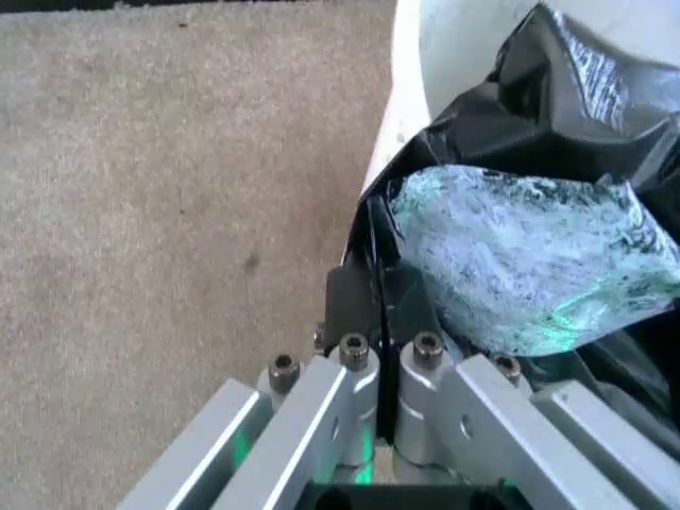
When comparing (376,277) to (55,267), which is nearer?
(376,277)

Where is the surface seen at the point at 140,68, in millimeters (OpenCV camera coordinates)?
(-249, -179, 436)

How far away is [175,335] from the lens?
0.351 m

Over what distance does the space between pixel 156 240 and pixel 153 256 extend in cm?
1.5

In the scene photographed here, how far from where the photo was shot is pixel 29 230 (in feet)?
1.154

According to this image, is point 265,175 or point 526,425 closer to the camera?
point 526,425

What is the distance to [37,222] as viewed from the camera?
356 mm

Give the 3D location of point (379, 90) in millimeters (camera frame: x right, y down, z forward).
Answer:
(65, -185, 516)

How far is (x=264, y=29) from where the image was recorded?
500 millimetres

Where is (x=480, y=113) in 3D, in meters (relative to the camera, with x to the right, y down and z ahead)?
(0.050, -0.037, 0.118)

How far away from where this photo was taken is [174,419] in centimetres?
32.6

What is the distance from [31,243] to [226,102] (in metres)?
0.242

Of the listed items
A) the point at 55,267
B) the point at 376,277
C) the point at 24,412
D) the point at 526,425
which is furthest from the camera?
the point at 55,267

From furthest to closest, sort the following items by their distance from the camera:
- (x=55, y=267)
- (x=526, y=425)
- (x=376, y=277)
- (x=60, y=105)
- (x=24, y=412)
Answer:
(x=60, y=105), (x=55, y=267), (x=24, y=412), (x=376, y=277), (x=526, y=425)

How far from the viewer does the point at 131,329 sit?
344 millimetres

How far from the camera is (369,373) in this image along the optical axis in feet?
0.292

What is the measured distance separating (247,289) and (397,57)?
269mm

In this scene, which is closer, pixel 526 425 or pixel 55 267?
pixel 526 425

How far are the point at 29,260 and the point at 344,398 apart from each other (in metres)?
0.407

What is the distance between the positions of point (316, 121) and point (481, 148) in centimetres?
38.6

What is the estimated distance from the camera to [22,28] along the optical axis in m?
0.415

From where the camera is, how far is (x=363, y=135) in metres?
0.484

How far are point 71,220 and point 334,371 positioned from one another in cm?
40.2
